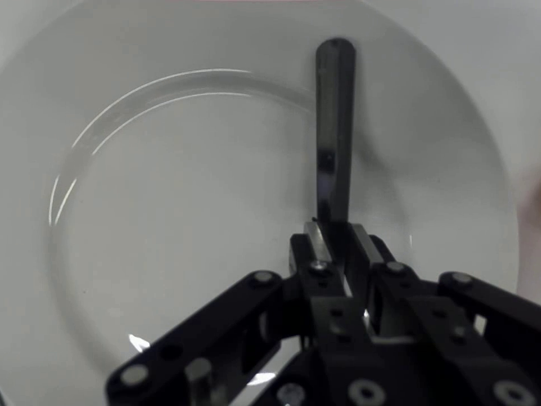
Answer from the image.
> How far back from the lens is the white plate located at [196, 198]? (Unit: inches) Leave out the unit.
7.5
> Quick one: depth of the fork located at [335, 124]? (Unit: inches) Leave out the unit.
6.6
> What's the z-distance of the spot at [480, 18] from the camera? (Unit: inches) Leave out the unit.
7.0
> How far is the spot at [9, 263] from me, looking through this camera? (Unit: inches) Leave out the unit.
7.9
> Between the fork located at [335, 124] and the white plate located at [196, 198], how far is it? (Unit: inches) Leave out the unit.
3.0
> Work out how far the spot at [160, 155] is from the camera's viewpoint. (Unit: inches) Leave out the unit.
7.4
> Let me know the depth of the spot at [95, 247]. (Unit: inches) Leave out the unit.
7.8
